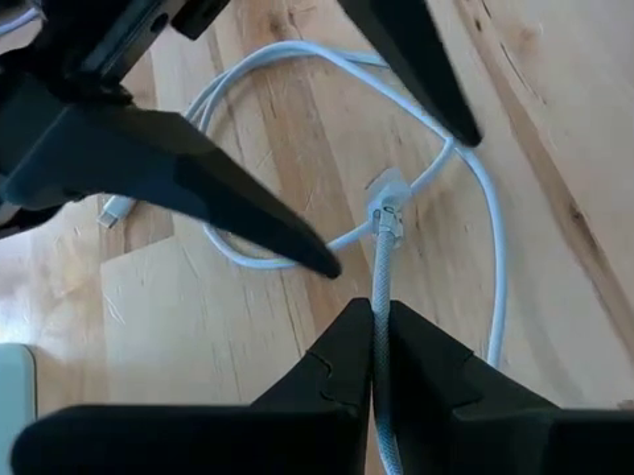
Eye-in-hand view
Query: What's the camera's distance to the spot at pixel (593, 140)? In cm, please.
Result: 17.1
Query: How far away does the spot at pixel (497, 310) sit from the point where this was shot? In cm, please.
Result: 16.0
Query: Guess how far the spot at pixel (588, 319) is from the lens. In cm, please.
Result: 15.0
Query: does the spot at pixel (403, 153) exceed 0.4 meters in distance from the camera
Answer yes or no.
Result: no
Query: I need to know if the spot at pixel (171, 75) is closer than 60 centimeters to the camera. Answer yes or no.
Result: yes
